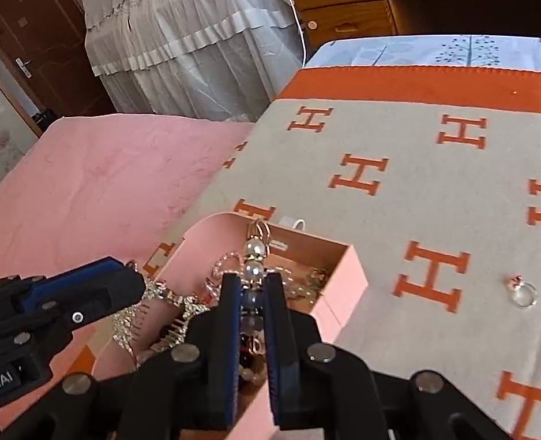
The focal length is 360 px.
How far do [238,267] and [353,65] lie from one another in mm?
315

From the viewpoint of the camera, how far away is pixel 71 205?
836 millimetres

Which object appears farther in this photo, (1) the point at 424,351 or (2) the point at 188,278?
(2) the point at 188,278

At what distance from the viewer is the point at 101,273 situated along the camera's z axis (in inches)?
5.93

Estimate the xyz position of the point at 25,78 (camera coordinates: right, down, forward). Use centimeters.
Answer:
(-210.5, -118.5, 231.9)

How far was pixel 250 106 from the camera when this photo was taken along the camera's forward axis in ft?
4.748

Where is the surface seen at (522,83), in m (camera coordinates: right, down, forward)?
(0.267, -0.134, 0.279)

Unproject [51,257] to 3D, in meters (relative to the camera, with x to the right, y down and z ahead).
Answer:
(-0.513, 0.099, 0.715)

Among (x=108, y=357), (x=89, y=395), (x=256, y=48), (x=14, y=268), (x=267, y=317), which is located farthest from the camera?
(x=256, y=48)

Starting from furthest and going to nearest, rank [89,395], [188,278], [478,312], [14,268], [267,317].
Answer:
[14,268], [188,278], [478,312], [267,317], [89,395]

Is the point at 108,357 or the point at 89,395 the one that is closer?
the point at 89,395

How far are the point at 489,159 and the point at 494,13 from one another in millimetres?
812

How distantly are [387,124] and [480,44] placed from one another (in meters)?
0.199

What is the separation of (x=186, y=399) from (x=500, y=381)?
0.178 metres

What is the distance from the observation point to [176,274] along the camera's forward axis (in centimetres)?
26.9

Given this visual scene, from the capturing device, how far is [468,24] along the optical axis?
796mm

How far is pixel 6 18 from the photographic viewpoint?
6.546ft

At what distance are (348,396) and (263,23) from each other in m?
1.245

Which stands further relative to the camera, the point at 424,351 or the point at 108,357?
the point at 108,357

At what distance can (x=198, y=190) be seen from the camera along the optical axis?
2.045 feet

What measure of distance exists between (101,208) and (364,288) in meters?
0.687

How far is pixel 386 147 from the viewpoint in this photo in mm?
310

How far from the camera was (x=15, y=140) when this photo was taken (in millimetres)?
1986
